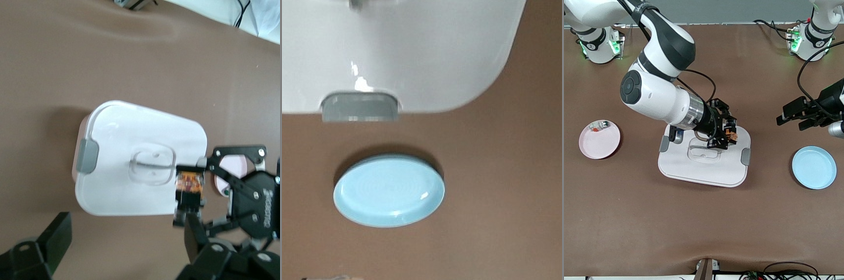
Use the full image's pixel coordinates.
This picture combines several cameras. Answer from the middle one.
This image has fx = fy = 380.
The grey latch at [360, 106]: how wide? 2.5 centimetres
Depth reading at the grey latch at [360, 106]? 31.6 centimetres
